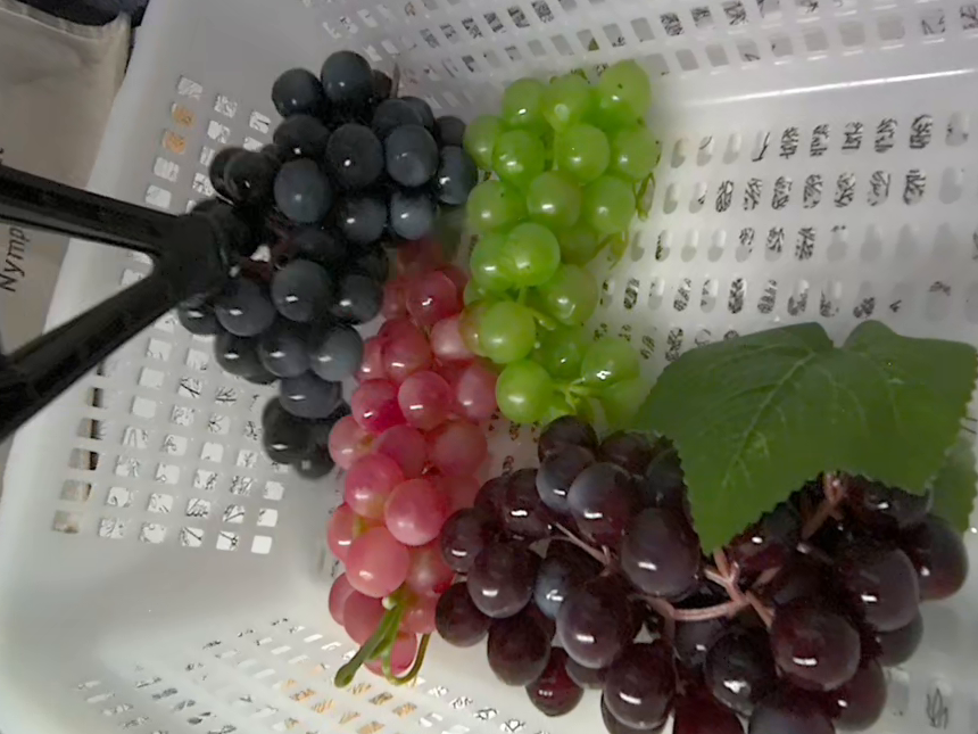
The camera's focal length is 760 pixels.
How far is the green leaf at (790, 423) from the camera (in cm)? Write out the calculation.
Physical span ≈ 6.4 cm
Edge pixels: (680, 456), (976, 369)
Apparent span = √((976 − 680)² + (456 − 369)²) = 309 px
Distance = focal length × physical span / apparent span = 760 × 6.4 / 309 = 15.7 cm
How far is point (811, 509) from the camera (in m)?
0.182
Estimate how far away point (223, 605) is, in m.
0.295
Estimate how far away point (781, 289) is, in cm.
23.2
